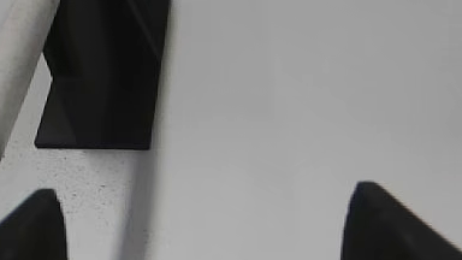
**Question:** In a straight line, how far is the stand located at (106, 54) from the fingertips (centimetres)?
**Answer:** 28.5

**Question:** In a straight line, how far is the handle from the fingertips (centimetres)?
**Answer:** 16.4

